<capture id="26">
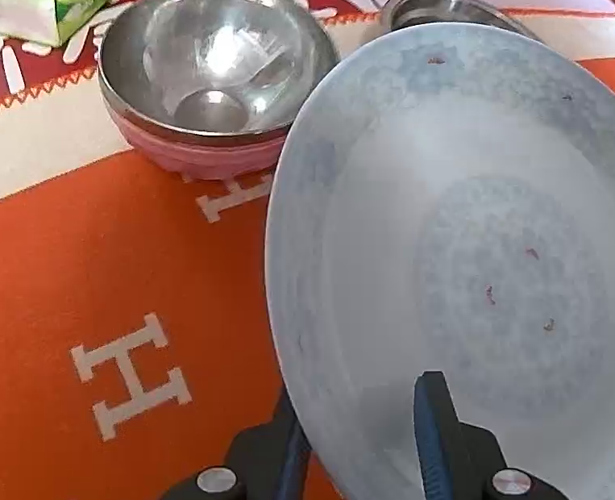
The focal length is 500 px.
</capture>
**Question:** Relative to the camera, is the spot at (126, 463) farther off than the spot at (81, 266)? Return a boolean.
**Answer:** false

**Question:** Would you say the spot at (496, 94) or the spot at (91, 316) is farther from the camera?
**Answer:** The spot at (91, 316).

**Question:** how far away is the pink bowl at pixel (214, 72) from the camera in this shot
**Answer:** That's 25.9 centimeters.

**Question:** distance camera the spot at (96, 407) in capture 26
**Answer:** Looks like 20.1 centimeters.

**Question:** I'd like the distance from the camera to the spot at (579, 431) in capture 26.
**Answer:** I'd estimate 14.0 centimeters.

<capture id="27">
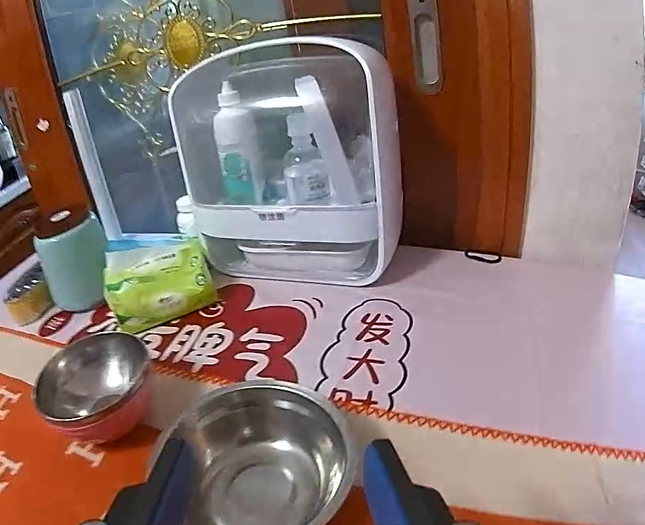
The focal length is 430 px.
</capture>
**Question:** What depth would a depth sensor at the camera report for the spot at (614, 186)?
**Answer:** The spot at (614, 186) sits about 48.5 centimeters away.

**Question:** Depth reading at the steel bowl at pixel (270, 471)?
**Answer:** About 31.1 centimeters.

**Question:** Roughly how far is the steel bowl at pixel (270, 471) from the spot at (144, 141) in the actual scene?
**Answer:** I'd say 63.6 centimeters.

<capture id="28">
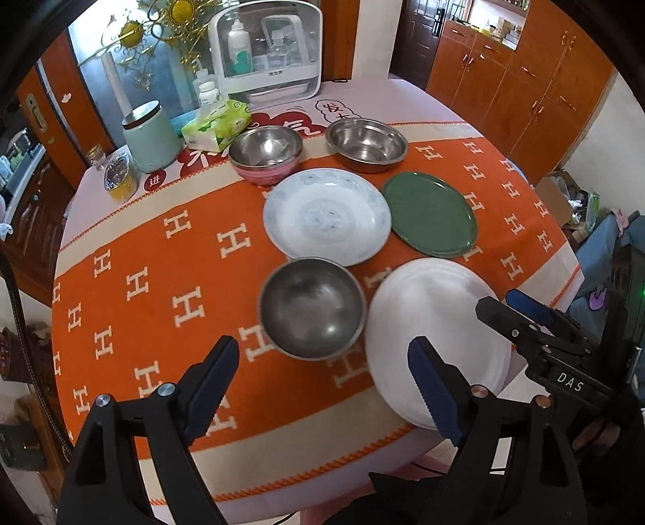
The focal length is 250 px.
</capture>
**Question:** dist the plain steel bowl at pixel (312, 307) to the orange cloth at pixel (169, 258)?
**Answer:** Roughly 23.6 centimeters in a straight line.

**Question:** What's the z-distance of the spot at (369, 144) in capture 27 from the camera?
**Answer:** Close to 43.8 centimeters.

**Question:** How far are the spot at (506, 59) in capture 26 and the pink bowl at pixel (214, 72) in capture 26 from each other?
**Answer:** Looks like 16.2 centimeters.

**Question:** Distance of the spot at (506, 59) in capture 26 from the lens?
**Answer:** The spot at (506, 59) in capture 26 sits about 15.5 centimeters away.

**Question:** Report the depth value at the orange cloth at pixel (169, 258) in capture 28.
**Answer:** Depth: 32.9 centimeters.

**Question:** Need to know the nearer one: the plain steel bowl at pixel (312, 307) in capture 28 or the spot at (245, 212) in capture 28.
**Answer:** The plain steel bowl at pixel (312, 307) in capture 28 is closest.

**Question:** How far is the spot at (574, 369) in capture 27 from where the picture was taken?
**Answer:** Approximately 37.9 centimeters.

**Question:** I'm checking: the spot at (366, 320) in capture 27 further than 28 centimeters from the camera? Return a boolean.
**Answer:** true

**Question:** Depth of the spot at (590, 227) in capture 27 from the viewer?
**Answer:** Maybe 52.4 centimeters.

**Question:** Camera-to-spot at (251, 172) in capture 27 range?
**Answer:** Close to 52.5 centimeters.

